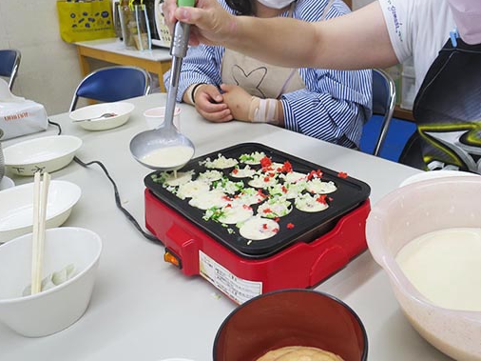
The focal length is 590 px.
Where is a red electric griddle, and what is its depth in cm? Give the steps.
Pixel: (266, 257)
Edges: (154, 234), (363, 234)
Size in pixels = 363 - 154 = 209 px
Real size ≈ 24.7 cm
Distance = focal length × real size / size in pixels = 590 × 24.7 / 209 = 69.7 cm
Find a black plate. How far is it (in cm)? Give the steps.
Pixel: (296, 217)
Edges: (145, 185), (358, 206)
Size in pixels = √((358 - 145)² + (206 - 185)²) = 214 px
Real size ≈ 25.8 cm
Distance = focal length × real size / size in pixels = 590 × 25.8 / 214 = 71.1 cm
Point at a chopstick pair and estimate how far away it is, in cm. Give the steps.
Pixel: (39, 228)
Edges: (35, 293), (41, 174)
Size in pixels = √((41 - 35)² + (293 - 174)²) = 119 px
Real size ≈ 14.1 cm
Distance = focal length × real size / size in pixels = 590 × 14.1 / 119 = 69.9 cm
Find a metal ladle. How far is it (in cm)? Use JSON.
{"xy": [178, 55], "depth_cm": 88.2}
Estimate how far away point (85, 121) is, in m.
1.197
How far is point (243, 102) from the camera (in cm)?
121.7
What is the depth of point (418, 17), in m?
1.040
